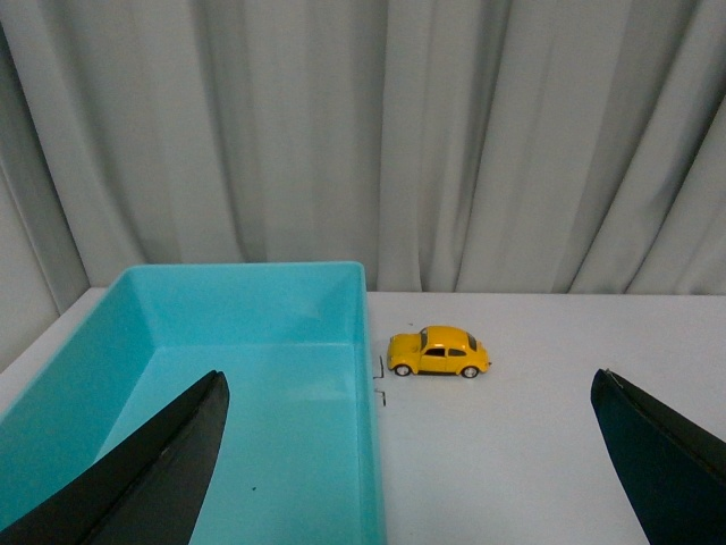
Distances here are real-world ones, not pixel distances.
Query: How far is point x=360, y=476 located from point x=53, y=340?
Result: 39.7 cm.
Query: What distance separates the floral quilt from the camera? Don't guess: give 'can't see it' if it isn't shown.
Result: can't see it
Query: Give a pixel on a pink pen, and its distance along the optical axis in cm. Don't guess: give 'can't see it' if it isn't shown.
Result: can't see it
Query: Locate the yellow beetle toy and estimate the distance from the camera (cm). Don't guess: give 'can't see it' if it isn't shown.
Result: x=439, y=353, 45.2 cm
